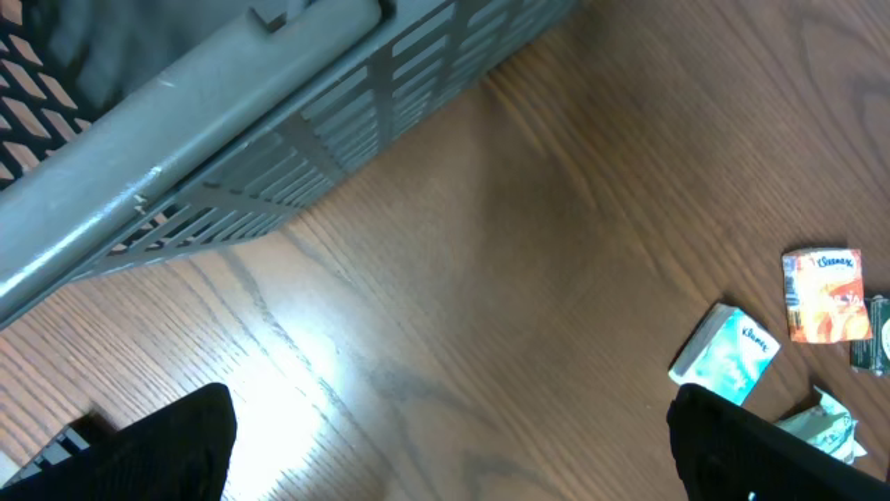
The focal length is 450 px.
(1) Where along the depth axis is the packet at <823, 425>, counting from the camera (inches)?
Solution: 14.0 inches
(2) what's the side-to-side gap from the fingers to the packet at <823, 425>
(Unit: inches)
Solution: 11.8 inches right
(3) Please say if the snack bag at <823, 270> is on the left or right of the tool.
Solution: Right
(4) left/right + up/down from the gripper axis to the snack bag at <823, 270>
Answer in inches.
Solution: 11.7 inches right, then 3.8 inches down
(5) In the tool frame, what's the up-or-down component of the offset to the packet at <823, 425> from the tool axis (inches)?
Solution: 8.2 inches down
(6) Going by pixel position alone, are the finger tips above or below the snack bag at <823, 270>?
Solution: Below
